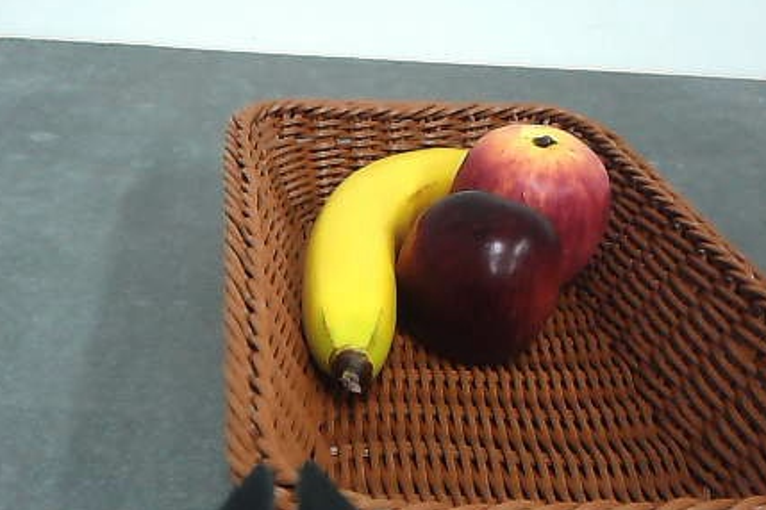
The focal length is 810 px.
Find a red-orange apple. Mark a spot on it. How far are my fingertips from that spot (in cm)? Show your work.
Where the fingertips would meet: at (293, 487), depth ≈ 12.3 cm
Red-orange apple: at (540, 186), depth ≈ 33.5 cm
Forward = object depth − fingertip depth = 33.5 − 12.3 = 21.2 cm
Right of the fingertips ≈ 10.3 cm
Down from the fingertips ≈ -7.4 cm
Straight-line distance = √(forward² + right² + down²) = √(21.2² + 10.3² + (-7.4)²) = 24.7 cm
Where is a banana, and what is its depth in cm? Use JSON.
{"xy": [361, 263], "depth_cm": 31.3}
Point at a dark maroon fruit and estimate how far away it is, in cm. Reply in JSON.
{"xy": [479, 271], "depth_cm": 30.0}
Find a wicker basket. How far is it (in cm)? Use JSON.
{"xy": [702, 455], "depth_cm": 28.1}
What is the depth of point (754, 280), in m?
0.290
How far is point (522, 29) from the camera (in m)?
0.702
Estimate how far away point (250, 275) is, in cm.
27.9
